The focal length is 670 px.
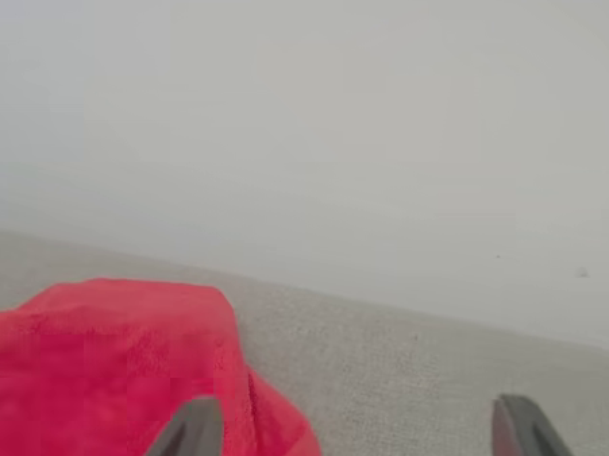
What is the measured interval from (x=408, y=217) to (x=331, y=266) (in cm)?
8.4

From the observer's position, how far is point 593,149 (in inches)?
18.71

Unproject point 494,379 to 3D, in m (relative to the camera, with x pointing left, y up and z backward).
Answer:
(-0.097, -0.077, -0.329)

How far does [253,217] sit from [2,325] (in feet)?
1.02

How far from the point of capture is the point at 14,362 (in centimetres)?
26.3

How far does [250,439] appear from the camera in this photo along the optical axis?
26.0 centimetres

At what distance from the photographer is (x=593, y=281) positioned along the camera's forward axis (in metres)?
0.53

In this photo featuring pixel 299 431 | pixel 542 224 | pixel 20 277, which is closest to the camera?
pixel 299 431

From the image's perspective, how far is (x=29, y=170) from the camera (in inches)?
23.26

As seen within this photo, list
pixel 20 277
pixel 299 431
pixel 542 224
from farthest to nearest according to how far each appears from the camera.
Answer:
pixel 542 224 > pixel 20 277 > pixel 299 431

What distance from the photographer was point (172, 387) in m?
0.27

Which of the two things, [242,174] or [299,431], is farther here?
[242,174]

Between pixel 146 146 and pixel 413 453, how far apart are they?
358 mm

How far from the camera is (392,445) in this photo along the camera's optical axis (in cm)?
29.1

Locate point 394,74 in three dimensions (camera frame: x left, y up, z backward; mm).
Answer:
(-64, 107, -478)

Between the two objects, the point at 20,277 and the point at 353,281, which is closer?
the point at 20,277

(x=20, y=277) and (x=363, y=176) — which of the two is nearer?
(x=20, y=277)

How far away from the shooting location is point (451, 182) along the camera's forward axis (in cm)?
51.3

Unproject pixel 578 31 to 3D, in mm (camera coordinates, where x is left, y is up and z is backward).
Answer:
(-177, 127, -436)

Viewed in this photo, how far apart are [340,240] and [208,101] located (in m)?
0.15

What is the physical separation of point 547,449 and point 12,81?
545mm

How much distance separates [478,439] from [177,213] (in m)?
0.36

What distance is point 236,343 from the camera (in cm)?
28.6
